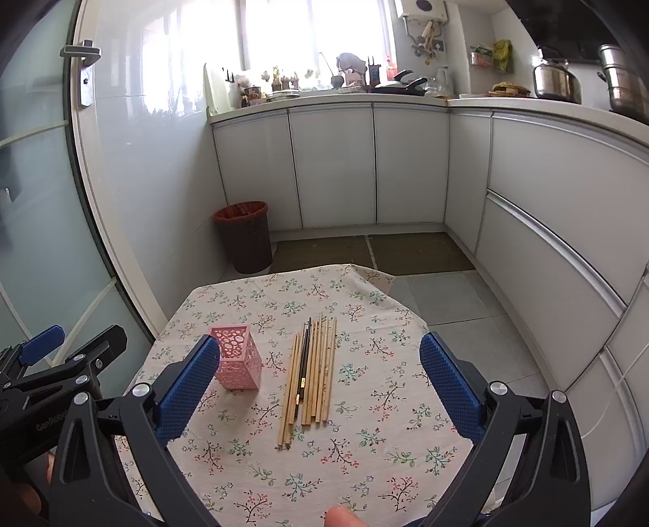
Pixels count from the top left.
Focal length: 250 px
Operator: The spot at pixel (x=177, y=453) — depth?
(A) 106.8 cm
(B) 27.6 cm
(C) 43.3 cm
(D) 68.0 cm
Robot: B
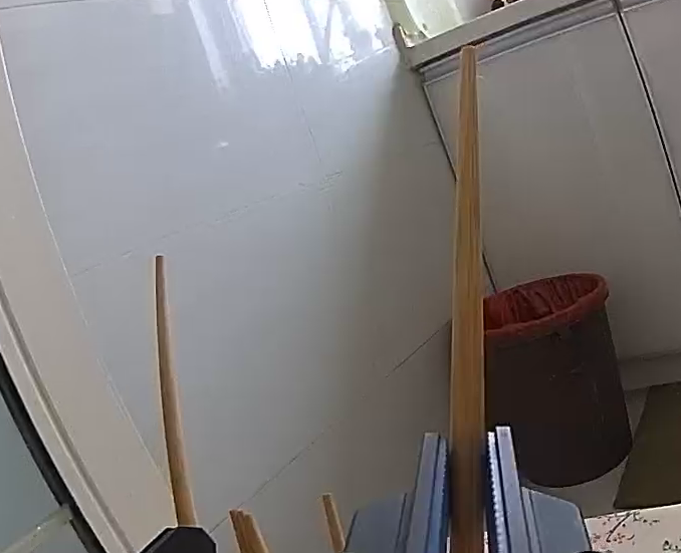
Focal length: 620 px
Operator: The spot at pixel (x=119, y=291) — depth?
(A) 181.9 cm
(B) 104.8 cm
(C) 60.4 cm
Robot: C
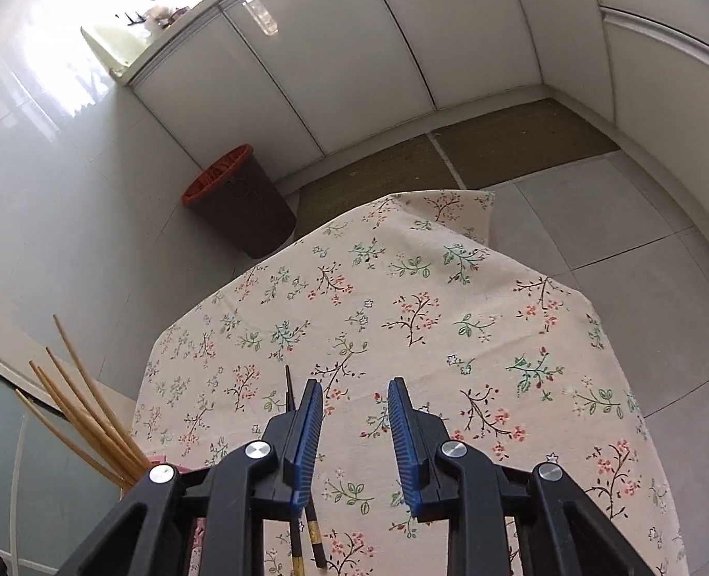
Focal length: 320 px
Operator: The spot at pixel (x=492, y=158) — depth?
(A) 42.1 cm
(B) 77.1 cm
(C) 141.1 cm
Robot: B
